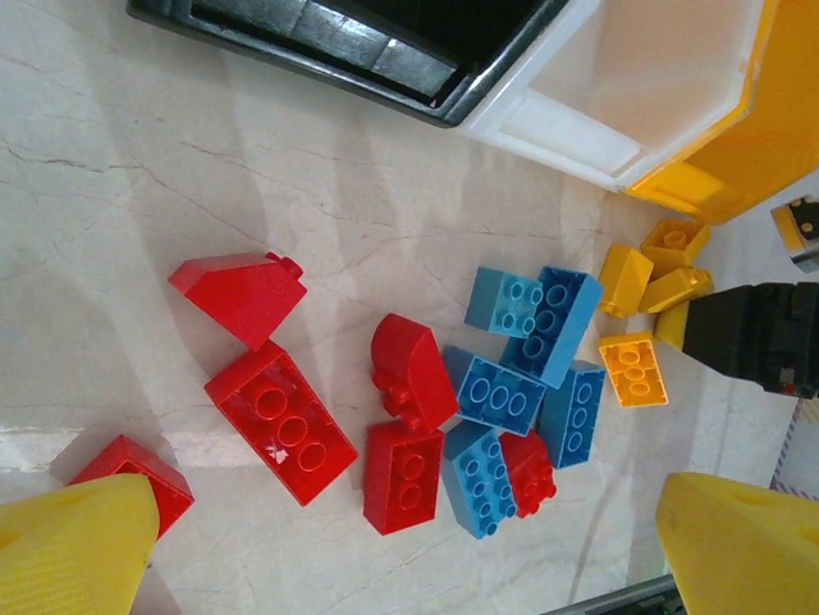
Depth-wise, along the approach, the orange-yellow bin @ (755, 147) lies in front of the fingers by 10.4 inches.
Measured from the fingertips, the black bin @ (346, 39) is 5.7 inches away.
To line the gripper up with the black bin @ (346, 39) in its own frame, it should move 0.7 inches to the left and 3.2 inches up.
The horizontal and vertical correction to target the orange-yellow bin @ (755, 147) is 8.9 inches to the right and 1.0 inches up.
